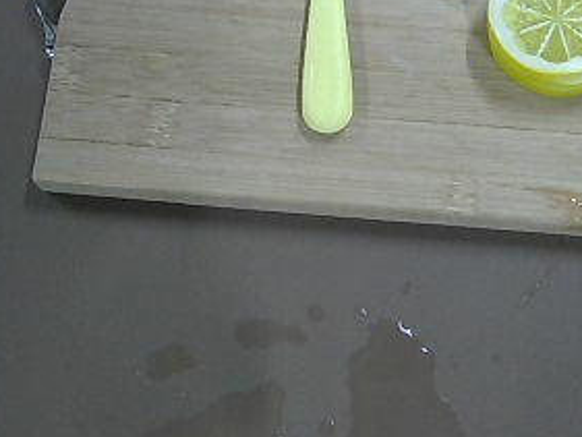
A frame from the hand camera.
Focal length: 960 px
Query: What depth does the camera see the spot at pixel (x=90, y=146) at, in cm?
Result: 41.7 centimetres
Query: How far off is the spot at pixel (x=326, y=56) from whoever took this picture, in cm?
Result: 41.8 centimetres
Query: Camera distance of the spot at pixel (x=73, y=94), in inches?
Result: 16.7 inches
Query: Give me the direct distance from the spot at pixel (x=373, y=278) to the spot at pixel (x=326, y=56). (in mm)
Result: 99 millimetres
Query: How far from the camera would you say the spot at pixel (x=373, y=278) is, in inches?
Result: 16.5 inches
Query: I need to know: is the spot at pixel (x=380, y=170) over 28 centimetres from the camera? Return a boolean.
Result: True
